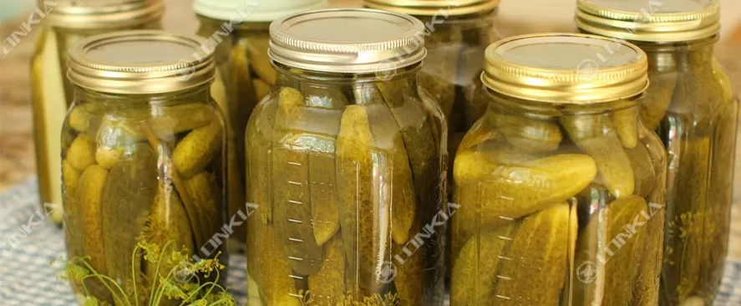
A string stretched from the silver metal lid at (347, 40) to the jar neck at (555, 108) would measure 125 millimetres.
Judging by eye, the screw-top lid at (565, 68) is 760 millimetres from the camera.
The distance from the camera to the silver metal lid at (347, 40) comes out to 794 millimetres.
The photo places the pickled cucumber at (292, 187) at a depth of 809 millimetres.
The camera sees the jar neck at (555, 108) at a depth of 763 millimetres.
